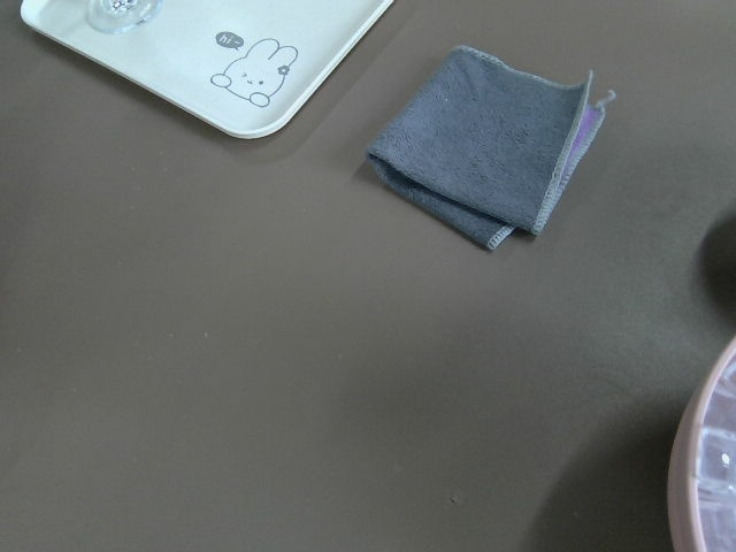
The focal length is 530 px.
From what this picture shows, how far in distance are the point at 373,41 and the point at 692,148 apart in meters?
0.249

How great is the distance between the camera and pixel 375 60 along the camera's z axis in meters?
0.422

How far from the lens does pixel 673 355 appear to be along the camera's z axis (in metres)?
0.302

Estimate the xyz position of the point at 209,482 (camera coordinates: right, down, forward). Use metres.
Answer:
(-0.091, 0.118, 0.302)

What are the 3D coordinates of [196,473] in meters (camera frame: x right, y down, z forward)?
(-0.099, 0.114, 0.305)

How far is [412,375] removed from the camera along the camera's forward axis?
314 mm

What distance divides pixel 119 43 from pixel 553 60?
365mm

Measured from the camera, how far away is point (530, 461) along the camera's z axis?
288 mm

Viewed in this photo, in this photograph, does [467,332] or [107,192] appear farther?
[107,192]

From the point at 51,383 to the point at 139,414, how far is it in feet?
0.220

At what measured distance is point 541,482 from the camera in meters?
0.283

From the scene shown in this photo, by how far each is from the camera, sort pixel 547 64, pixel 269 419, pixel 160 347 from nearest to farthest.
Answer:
pixel 269 419, pixel 160 347, pixel 547 64

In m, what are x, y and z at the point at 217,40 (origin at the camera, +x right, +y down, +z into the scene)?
(-0.128, -0.198, 0.450)

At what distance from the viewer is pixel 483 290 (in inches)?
13.04

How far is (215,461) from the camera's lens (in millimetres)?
306

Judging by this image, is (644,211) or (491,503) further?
(644,211)

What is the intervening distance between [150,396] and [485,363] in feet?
0.672

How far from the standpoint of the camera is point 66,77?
17.89 inches

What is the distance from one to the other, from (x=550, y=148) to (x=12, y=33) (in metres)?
0.490

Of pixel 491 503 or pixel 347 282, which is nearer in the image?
pixel 491 503

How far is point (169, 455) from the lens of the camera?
0.311 m

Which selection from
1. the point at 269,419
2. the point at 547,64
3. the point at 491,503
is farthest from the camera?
the point at 547,64

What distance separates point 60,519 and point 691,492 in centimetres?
31.9
